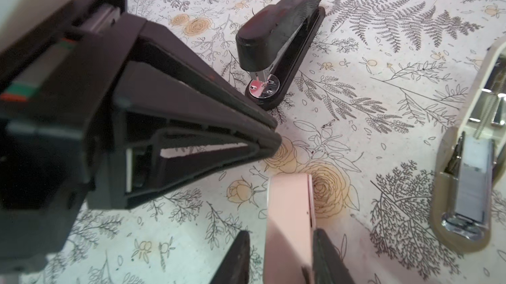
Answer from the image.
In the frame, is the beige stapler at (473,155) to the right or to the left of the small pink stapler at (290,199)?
Right.
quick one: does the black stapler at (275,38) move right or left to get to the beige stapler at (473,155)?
Right.
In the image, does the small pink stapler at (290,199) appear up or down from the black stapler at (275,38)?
Down.
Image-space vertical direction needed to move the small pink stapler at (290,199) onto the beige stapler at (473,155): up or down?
Up.
